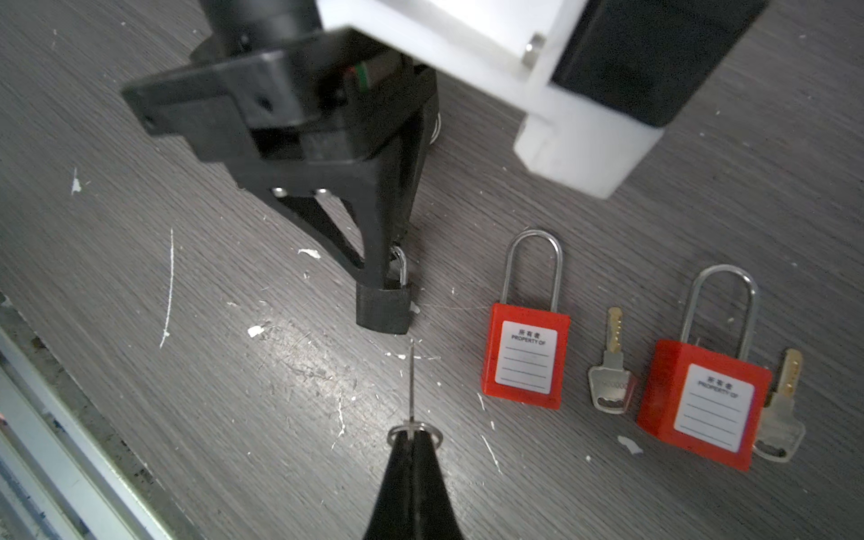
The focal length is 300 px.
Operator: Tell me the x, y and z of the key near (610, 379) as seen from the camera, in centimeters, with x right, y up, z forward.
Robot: (10.8, -5.5, 16.5)
